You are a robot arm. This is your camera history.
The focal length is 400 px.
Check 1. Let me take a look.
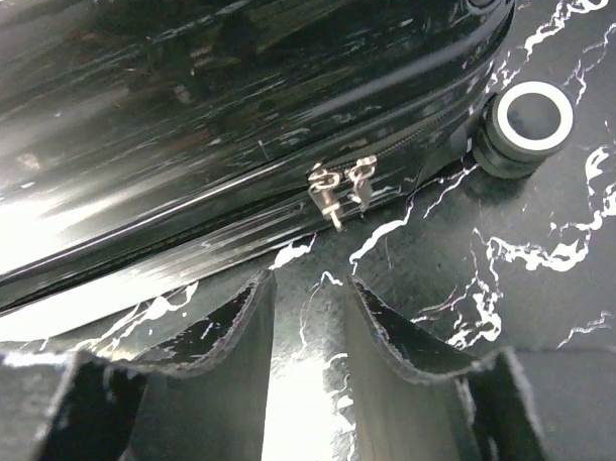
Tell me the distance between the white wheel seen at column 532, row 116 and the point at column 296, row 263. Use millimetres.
The point at column 296, row 263 lies at a distance from the white wheel seen at column 532, row 116 of about 186mm.
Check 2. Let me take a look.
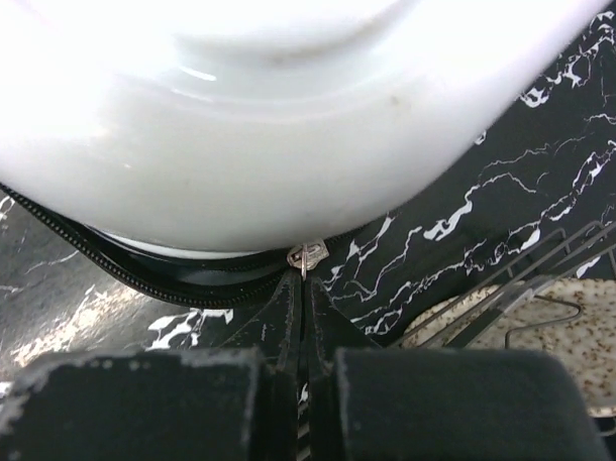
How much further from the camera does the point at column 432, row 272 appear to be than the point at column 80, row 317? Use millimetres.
Relative to the point at column 80, row 317, the point at column 432, row 272 is further back by 70mm.
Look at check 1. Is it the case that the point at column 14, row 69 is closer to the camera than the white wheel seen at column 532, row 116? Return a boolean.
true
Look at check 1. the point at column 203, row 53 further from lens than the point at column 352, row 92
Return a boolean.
false
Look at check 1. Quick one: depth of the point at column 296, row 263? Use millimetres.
From the lens, the point at column 296, row 263 is about 297mm away.
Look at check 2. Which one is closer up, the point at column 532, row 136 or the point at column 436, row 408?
Of the point at column 532, row 136 and the point at column 436, row 408, the camera is closer to the point at column 436, row 408.
